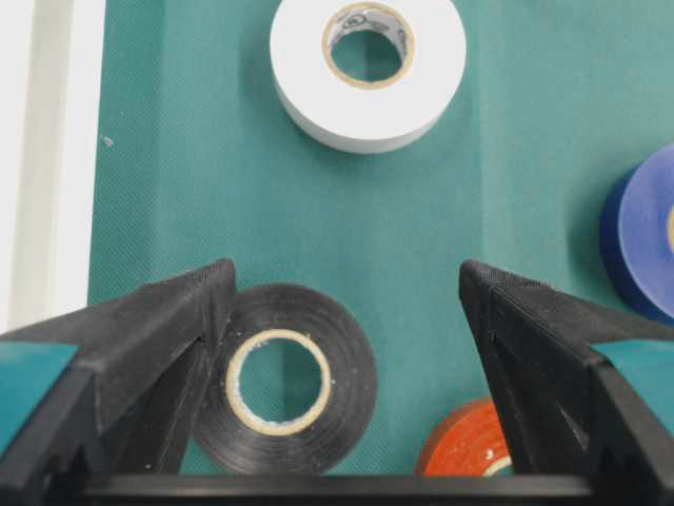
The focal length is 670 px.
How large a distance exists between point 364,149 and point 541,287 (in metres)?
0.139

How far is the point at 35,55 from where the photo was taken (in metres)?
0.266

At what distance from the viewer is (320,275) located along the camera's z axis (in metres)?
0.262

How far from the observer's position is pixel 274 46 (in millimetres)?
257

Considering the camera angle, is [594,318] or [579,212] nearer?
[594,318]

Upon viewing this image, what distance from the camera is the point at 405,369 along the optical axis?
0.845 feet

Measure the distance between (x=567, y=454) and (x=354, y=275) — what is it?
14.5 centimetres

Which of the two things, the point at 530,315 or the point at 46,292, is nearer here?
the point at 530,315

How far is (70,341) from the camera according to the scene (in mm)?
105

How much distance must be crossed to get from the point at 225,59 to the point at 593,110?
15.4 cm

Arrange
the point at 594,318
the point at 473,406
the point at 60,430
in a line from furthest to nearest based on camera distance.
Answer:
1. the point at 473,406
2. the point at 594,318
3. the point at 60,430

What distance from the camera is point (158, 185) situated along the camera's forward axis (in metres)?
0.264

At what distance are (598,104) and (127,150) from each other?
0.638 ft

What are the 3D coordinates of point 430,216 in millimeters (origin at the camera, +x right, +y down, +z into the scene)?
(42, -13, 268)

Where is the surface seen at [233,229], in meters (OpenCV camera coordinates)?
(-0.037, -0.007, 0.263)

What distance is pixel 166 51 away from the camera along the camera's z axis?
273 millimetres

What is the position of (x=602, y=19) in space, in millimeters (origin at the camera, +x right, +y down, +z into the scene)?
(119, -98, 286)

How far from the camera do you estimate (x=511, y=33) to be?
283mm

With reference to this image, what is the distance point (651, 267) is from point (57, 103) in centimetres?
23.7

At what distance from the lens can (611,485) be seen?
0.296 feet

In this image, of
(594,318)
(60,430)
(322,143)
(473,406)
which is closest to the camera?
(60,430)

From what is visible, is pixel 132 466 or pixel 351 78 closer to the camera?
pixel 132 466

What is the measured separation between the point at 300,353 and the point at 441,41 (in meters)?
0.132
